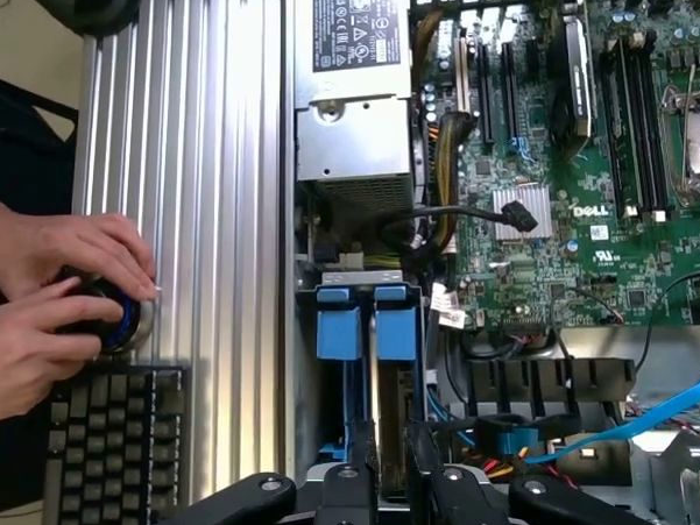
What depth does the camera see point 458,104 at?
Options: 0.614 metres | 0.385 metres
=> 0.385 metres
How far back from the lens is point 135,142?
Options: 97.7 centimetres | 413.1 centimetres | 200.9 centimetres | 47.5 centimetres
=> 47.5 centimetres
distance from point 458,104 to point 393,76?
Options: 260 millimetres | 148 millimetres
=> 148 millimetres
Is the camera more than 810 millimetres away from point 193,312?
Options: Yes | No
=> No
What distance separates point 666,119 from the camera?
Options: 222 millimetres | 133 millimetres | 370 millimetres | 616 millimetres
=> 370 millimetres
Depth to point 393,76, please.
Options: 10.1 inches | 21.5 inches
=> 10.1 inches
